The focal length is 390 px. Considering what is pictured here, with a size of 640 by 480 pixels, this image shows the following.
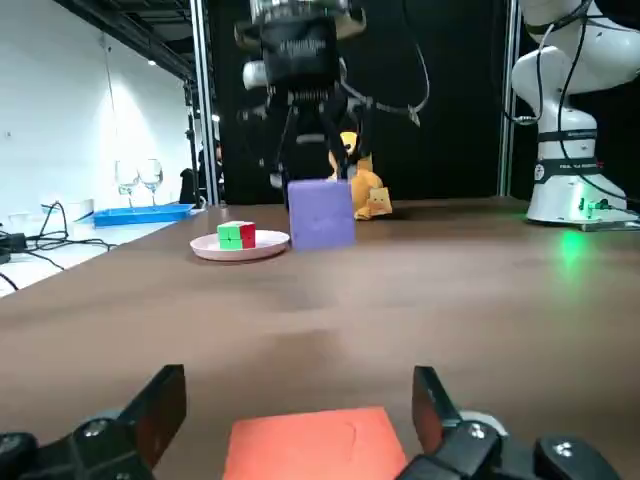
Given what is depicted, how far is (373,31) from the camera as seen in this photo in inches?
56.01

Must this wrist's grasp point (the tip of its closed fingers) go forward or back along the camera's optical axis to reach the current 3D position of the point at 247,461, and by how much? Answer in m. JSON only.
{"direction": "back", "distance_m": 0.022}

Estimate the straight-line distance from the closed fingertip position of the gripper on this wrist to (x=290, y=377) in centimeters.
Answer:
15.1

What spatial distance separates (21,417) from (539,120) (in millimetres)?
1019

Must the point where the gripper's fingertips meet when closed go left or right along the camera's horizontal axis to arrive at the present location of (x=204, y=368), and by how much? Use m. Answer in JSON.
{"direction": "left", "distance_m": 0.087}

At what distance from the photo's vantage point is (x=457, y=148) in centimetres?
151.0

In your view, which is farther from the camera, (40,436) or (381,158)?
(381,158)

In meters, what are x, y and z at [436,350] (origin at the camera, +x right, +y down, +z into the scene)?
(0.098, 0.090, 0.332)

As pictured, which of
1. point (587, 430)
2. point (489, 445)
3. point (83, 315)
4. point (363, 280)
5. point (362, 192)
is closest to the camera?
point (489, 445)

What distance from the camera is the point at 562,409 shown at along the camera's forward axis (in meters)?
0.248

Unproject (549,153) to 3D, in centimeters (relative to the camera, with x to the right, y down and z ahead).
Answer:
(50.7, -20.5, 85.7)

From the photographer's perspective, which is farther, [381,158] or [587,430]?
[381,158]

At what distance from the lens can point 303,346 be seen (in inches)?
13.64

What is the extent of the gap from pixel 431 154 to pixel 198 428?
144.8cm

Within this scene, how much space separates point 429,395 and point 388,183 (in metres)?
1.467

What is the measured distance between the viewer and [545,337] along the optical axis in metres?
0.346

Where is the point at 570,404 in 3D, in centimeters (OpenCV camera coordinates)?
(16.4, 10.5, 25.3)

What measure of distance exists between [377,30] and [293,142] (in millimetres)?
1242

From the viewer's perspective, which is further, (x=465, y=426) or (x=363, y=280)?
(x=363, y=280)

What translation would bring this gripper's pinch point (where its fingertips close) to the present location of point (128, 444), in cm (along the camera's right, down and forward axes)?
(-3.8, -0.3, -6.4)

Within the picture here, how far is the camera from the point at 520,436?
22.6 cm

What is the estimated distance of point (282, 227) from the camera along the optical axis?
980 millimetres

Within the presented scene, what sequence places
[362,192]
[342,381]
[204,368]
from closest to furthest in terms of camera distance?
[342,381] < [204,368] < [362,192]

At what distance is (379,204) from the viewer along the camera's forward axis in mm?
1030

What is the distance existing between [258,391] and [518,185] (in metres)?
1.466

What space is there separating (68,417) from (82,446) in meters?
0.214

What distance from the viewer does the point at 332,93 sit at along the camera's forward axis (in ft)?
1.316
